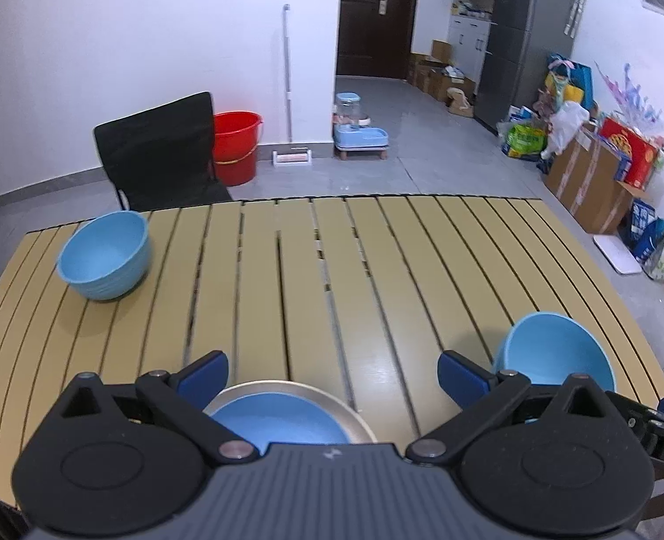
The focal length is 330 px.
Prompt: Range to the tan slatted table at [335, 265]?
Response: 18.0 in.

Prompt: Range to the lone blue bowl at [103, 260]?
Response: 16.6 in.

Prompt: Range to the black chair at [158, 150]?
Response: 31.8 in.

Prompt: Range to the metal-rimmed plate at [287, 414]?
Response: 11.2 in.

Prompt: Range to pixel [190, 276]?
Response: 17.0 in.

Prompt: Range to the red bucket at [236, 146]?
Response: 53.5 in.

